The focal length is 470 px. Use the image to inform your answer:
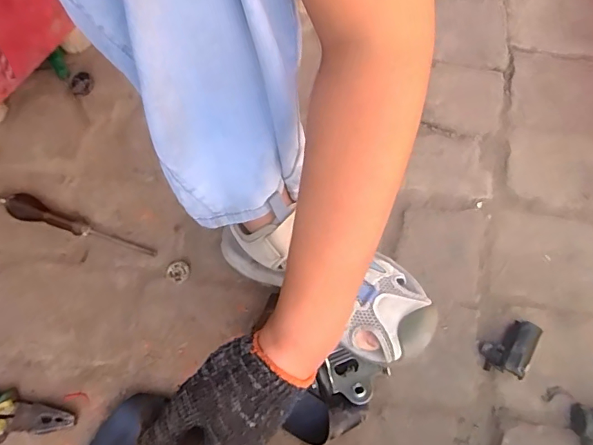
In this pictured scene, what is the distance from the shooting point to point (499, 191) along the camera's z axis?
607mm

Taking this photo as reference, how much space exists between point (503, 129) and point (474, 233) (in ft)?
0.51

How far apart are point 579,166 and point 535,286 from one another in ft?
0.60

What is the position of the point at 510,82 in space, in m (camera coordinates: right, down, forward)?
(0.298, -0.196, 0.652)

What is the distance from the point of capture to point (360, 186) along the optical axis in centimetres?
27.8

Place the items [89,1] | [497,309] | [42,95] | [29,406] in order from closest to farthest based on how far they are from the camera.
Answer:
[89,1] → [29,406] → [497,309] → [42,95]

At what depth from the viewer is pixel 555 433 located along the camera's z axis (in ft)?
1.66

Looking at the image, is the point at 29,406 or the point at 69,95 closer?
the point at 29,406

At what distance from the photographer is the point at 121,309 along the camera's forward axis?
1.831 ft

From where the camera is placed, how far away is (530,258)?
581 millimetres

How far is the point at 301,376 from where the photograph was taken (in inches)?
12.32

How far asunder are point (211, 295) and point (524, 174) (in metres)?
0.43

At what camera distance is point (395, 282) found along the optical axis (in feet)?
1.52

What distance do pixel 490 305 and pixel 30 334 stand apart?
0.55m

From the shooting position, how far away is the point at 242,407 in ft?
0.97

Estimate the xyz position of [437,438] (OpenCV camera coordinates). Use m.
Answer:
(0.154, 0.236, 0.510)

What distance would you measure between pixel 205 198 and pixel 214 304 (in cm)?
17.6

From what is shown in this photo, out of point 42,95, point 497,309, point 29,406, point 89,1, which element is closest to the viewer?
point 89,1

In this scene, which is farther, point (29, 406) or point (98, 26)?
point (29, 406)

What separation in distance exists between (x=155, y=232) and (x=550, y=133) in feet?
1.76

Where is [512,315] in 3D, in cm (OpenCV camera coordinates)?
(25.8, 11.1, 55.8)

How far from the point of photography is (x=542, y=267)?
0.58m

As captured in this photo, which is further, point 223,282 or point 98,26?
point 223,282
